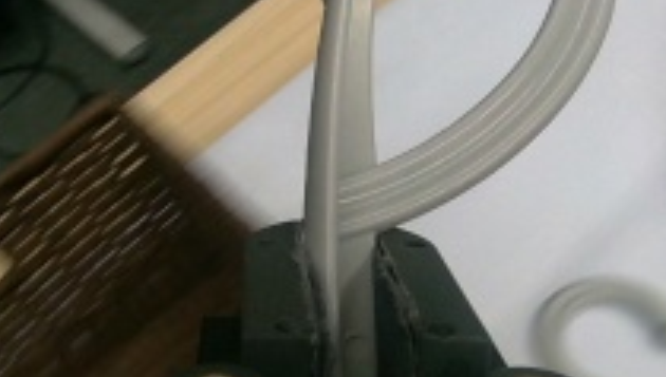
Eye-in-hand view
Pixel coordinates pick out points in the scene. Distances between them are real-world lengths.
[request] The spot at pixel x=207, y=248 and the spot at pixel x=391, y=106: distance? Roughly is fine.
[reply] Around 15 centimetres
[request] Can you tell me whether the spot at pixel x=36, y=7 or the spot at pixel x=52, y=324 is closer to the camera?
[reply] The spot at pixel x=52, y=324
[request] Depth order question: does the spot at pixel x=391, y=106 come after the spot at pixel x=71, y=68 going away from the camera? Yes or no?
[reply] No
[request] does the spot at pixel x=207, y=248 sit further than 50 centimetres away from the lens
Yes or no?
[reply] No
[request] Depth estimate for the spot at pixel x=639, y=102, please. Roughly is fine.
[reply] Around 41 centimetres
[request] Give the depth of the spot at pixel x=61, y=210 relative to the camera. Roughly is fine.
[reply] Around 31 centimetres
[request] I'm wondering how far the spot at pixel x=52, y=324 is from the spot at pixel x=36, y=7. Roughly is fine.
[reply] Around 152 centimetres
